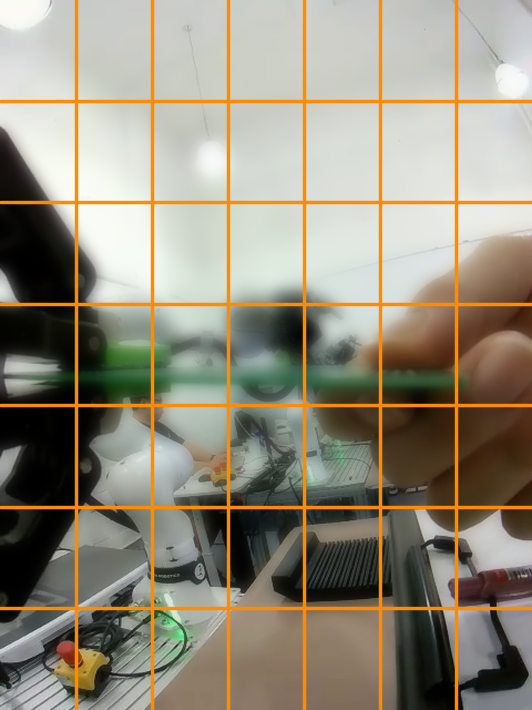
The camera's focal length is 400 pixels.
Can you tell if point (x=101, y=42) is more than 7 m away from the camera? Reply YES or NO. NO
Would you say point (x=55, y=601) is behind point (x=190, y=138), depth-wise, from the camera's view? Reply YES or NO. NO
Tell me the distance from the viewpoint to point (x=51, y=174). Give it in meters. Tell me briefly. 2.70 m or so.
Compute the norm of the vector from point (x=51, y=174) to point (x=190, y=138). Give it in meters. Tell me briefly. roughly 2.58 m
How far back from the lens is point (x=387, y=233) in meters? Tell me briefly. Somewhere near 4.21 m.
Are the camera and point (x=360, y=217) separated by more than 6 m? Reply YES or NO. NO
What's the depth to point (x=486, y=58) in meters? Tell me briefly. Close to 3.33 m.
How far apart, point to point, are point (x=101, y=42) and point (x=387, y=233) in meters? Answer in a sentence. They're about 3.76 m apart.
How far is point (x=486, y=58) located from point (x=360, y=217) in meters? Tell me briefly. ~2.83 m
